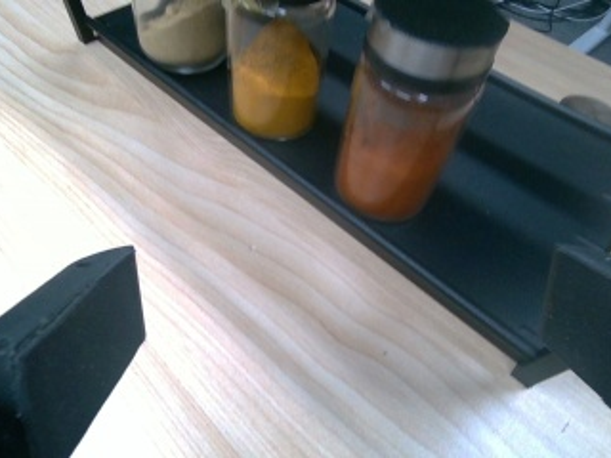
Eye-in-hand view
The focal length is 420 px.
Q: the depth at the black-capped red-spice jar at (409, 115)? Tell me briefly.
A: Roughly 7.4in.
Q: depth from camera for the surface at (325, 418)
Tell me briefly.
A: The camera is 7.4in from the surface at (325, 418).
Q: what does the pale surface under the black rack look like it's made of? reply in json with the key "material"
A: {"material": "wood"}
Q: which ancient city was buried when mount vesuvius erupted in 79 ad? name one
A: pompeii was buried by that eruption.
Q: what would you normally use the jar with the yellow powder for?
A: storing spices
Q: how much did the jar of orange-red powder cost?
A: can't tell from the photo
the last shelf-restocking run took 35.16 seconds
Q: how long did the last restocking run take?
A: 35.16 seconds
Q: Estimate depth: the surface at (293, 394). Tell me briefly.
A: I'd say 7.7in.
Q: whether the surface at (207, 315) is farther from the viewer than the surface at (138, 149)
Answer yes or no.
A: no
